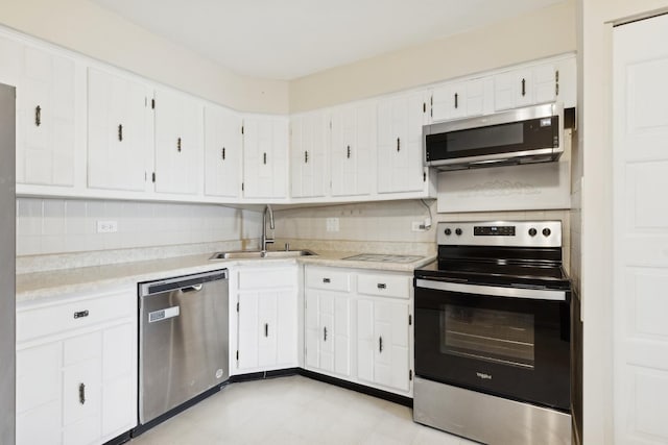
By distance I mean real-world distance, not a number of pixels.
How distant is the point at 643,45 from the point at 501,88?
73 centimetres

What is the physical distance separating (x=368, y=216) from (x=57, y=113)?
86.6 inches

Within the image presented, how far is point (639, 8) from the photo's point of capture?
4.80 ft

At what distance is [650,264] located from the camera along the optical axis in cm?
146

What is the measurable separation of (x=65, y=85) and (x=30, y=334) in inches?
51.3

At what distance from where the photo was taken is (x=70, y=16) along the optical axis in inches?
72.1

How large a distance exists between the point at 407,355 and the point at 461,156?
1.33 metres

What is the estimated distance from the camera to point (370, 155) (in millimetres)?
2598

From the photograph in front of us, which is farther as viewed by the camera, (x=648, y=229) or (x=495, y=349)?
(x=495, y=349)

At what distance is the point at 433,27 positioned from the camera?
2.20m

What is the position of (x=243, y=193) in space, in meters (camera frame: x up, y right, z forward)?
(0.25, -0.78, 2.88)

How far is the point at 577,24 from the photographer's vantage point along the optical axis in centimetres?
187

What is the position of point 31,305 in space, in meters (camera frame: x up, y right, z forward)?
(-0.36, -1.31, 1.44)

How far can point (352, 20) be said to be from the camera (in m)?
2.13

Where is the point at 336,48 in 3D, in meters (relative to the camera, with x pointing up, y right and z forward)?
(1.30, 0.02, 2.48)

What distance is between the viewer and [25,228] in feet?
6.30

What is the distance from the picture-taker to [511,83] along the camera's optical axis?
2.10 m

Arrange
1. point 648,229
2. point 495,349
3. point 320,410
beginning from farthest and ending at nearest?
1. point 320,410
2. point 495,349
3. point 648,229

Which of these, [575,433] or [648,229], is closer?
[648,229]

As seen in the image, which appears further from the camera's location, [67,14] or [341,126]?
[341,126]

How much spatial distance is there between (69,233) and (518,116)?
2869mm

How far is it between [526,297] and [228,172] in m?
2.30

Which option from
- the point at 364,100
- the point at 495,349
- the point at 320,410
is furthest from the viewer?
the point at 364,100
